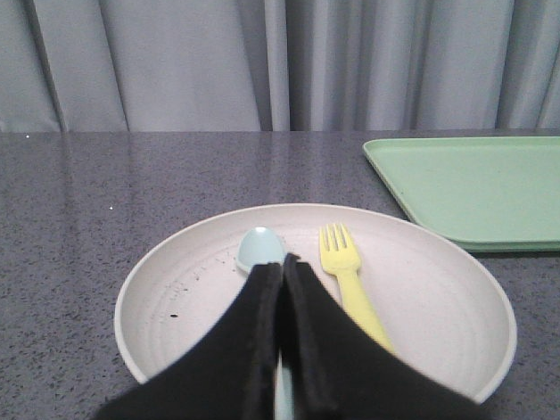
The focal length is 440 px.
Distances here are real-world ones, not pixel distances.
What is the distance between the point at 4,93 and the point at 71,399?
0.556 m

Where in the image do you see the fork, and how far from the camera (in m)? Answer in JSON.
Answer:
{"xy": [350, 286], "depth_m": 0.266}

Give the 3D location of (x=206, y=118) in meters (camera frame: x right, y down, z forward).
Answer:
(-0.107, -0.134, 0.632)

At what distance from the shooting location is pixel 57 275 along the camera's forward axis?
0.969 ft

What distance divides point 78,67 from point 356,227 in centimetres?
47.4

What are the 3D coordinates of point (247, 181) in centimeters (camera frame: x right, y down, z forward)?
(-3.4, -3.0, 45.6)

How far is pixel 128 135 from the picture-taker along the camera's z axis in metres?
0.618

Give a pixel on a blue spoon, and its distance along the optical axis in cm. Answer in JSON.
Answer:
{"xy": [259, 250], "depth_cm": 30.3}

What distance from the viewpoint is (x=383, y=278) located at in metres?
0.287

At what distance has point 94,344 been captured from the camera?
235 millimetres

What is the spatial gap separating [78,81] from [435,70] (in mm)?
506

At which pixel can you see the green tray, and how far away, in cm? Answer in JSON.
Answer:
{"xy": [477, 187], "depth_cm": 42.4}

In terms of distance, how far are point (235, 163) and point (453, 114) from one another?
0.355 meters

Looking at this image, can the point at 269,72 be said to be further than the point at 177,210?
Yes

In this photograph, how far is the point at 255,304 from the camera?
0.309 feet

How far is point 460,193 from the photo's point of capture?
0.413 meters

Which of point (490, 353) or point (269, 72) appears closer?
point (490, 353)

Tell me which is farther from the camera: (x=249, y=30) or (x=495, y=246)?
(x=249, y=30)

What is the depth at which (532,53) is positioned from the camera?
61.3cm

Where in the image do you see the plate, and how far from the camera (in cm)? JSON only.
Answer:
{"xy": [422, 308], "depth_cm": 25.7}

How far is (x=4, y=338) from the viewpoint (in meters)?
0.239
